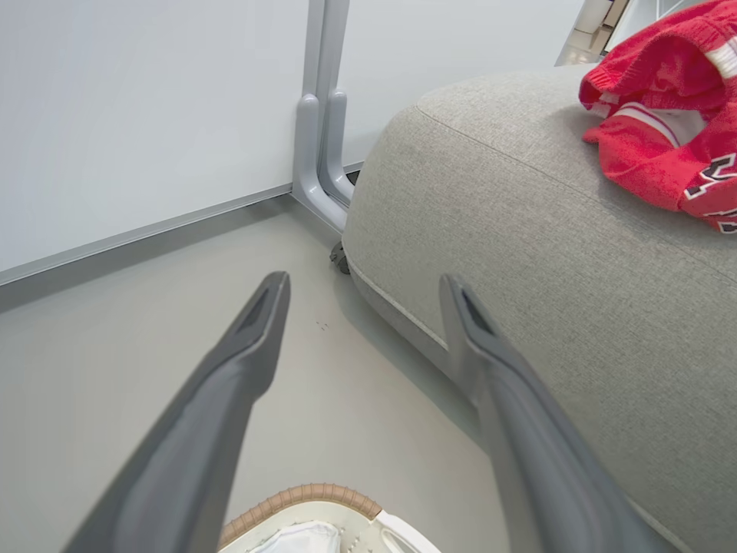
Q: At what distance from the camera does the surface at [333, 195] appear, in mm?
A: The camera is 719 mm from the surface at [333, 195].
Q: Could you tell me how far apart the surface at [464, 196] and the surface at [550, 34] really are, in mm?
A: ~1004 mm
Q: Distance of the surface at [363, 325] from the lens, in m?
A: Looks like 0.580 m.
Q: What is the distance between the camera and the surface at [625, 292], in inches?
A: Maybe 11.5 in.
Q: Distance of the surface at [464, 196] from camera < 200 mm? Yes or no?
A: no
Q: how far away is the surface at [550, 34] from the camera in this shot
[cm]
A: Close to 103.7 cm.
